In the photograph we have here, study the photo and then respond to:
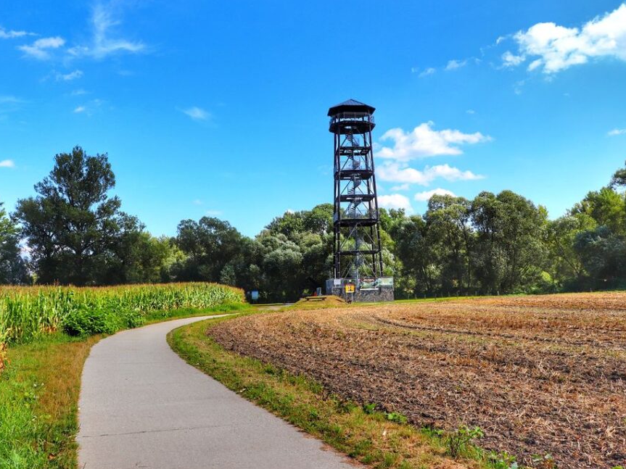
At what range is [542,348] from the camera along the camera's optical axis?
10686 millimetres

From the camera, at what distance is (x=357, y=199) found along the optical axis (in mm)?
47664

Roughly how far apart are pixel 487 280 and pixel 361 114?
23.1 m

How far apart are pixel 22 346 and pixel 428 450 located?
41.5 feet

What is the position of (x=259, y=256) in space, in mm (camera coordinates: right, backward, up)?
(-6168, -56381, -2502)

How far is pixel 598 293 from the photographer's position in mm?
36181

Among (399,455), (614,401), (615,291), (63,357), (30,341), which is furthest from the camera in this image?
(615,291)

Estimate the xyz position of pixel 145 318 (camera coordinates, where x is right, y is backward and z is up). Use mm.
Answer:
(-8608, -25030, -4324)

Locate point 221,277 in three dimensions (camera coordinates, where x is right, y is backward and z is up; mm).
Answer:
(-10304, -55234, -4908)

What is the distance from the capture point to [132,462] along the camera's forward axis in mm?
4826

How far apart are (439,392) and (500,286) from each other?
52420 mm

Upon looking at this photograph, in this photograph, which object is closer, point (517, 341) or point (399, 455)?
point (399, 455)

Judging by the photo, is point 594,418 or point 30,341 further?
point 30,341

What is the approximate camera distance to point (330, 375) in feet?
28.2

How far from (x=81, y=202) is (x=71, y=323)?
47885mm

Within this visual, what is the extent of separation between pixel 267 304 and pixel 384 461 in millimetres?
41724

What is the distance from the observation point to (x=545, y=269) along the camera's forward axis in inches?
2394

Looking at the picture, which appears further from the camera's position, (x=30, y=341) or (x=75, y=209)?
(x=75, y=209)

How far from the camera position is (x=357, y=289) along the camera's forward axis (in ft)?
143

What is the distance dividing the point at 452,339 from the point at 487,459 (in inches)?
321

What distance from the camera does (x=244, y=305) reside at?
36330 mm

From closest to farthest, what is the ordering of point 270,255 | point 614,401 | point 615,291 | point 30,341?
point 614,401
point 30,341
point 615,291
point 270,255

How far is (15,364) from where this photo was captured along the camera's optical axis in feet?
33.8
